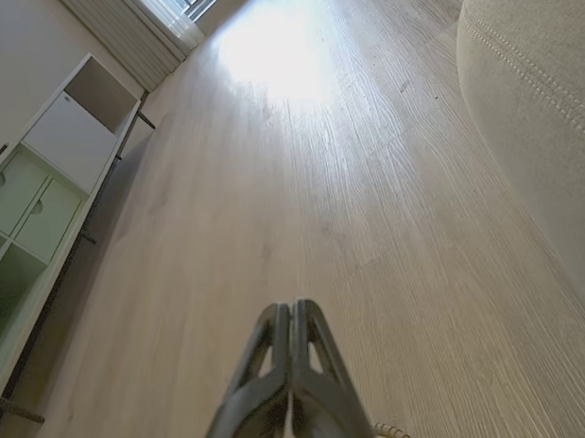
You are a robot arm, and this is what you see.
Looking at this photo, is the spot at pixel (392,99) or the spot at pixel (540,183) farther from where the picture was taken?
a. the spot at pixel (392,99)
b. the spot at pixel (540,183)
a

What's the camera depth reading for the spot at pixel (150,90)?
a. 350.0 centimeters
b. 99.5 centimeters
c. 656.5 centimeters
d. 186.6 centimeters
a

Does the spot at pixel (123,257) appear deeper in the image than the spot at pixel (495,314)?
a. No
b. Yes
b

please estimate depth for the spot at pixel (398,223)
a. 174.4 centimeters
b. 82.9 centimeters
b

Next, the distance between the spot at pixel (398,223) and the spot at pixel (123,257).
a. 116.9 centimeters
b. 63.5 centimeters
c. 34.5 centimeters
a

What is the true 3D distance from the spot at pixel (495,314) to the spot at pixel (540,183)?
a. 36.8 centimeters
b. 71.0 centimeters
a

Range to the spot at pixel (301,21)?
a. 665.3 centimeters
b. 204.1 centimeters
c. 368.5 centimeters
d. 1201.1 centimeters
b

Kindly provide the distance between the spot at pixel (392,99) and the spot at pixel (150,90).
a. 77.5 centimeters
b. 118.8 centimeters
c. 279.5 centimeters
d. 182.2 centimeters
c

